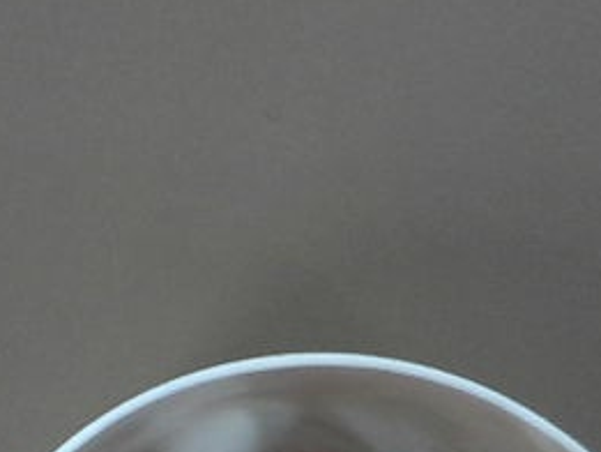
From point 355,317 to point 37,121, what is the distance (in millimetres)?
72

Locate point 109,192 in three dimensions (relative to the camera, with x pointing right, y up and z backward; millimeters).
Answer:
(-37, 6, -206)

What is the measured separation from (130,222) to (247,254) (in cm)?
2.4

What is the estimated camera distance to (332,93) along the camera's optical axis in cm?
21.0

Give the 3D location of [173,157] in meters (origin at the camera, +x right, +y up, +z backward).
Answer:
(-0.025, 0.013, -0.207)

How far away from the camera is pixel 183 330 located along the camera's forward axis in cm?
20.6

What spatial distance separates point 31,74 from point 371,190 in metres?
0.071

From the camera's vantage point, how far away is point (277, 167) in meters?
0.209

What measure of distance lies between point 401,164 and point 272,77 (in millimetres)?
31

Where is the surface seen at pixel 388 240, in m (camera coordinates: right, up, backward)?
(0.017, -0.003, -0.210)

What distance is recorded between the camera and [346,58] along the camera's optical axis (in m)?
0.211

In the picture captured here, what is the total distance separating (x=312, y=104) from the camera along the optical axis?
0.688ft

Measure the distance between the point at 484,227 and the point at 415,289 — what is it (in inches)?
0.72

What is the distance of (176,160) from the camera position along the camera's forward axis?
207mm

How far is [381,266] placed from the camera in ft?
0.687

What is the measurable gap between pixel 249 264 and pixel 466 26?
0.209ft

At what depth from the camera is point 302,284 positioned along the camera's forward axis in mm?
208

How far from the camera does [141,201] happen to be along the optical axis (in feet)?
0.676
